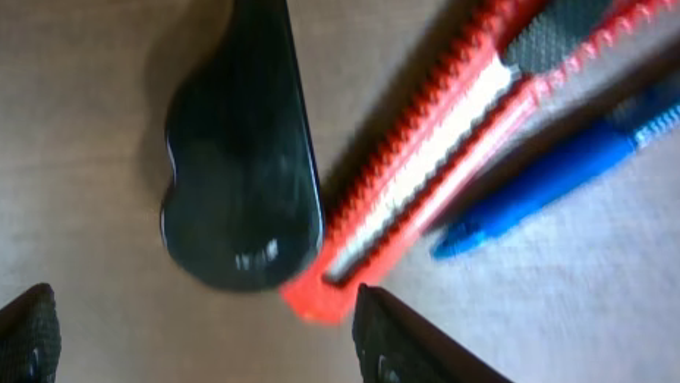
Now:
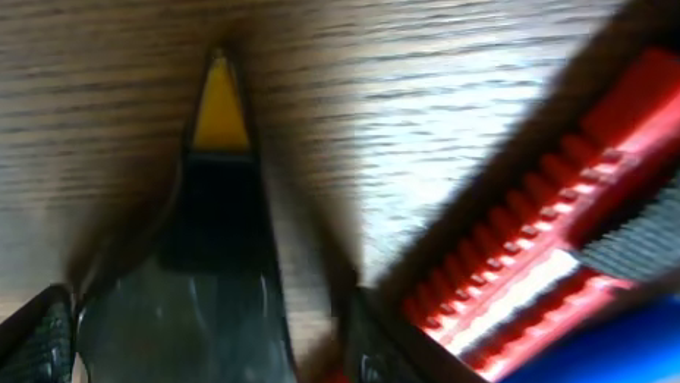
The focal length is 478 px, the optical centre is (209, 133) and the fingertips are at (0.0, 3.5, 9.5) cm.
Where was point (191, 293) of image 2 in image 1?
[241, 94]
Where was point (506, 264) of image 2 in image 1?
[458, 77]
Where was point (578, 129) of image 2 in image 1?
out of view
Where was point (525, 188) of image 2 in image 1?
[473, 22]
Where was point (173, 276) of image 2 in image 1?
[230, 82]
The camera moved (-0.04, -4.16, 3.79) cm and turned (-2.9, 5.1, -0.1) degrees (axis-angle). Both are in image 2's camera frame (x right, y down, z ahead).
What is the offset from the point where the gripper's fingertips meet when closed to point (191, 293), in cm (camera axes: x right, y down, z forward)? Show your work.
Same point in image 1: (241, 94)
Lens distortion: small
Corrected for the turn = (241, 94) rotated by (2.9, -5.1, 0.1) degrees = (199, 70)
Parallax in y = 70 - 293 = -223 px
Pixels from centre = 70 - 133 = -63 px
Depth = (focal length · move down - pixels from centre · move ahead) / parallax = (478 · (-4.16) - (-63) · 3.79) / (-223) = (-1988.48 - (-238.77)) / (-223) = -1749.71 / (-223) = 7.8 cm
Right of the camera = (x - centre x) · depth / focal length = (191 - 209) · 7.8 / 478 = -0.3 cm
Down from the camera = (y - centre y) · depth / focal length = (293 - 133) · 7.8 / 478 = 2.6 cm
Offset = (right, down, depth) - fingertips = (-0.3, 2.6, 7.8) - (0.0, 3.5, 9.5) = (-0.3, -0.9, -1.7) cm
Between the fingers? maybe
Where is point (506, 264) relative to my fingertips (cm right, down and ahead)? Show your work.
Same point in image 1: (458, 77)
Lens distortion: small
Corrected for the turn = (458, 77) rotated by (2.9, -5.1, 0.1) degrees = (408, 55)
Parallax in y = 55 - 264 = -209 px
Pixels from centre = 55 - 133 = -78 px
Depth = (focal length · move down - pixels from centre · move ahead) / parallax = (478 · (-4.16) - (-78) · 3.79) / (-209) = (-1988.48 - (-295.62)) / (-209) = -1692.86 / (-209) = 8.1 cm
Right of the camera = (x - centre x) · depth / focal length = (506 - 209) · 8.1 / 478 = 5.0 cm
Down from the camera = (y - centre y) · depth / focal length = (264 - 133) · 8.1 / 478 = 2.2 cm
Offset = (right, down, depth) - fingertips = (5.0, 2.2, 8.1) - (0.0, 3.5, 9.5) = (5.0, -1.3, -1.4) cm
Between the fingers? no
